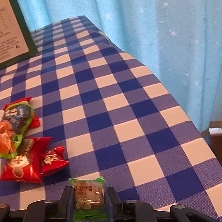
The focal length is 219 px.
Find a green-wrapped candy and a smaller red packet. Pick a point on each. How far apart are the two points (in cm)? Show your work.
Green-wrapped candy: pixel (89, 198), depth ≈ 13.2 cm
Smaller red packet: pixel (53, 161), depth ≈ 21.0 cm
Offset across the image ≈ 3.8 cm
Depth offset = 21.0 − 13.2 = 7.8 cm
Straight-line distance = √(offset across the image² + depth offset²) = √(3.8² + 7.8²) = 8.7 cm
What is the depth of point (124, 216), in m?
0.093
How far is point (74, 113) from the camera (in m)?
0.286
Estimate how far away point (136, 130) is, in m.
0.238
